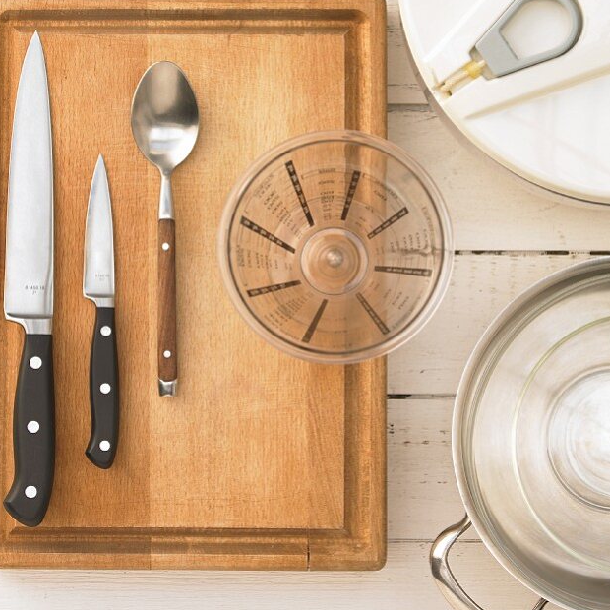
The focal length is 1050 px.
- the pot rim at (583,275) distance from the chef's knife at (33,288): 360 millimeters.
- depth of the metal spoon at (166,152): 704 millimeters.
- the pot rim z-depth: 674 millimeters.
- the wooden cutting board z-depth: 712 millimeters.
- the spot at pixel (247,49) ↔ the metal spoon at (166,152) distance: 90 millimeters.
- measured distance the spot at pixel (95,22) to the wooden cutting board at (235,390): 269 millimeters.
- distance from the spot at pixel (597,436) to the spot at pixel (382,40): 309 millimeters.
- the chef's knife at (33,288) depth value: 698 millimeters.
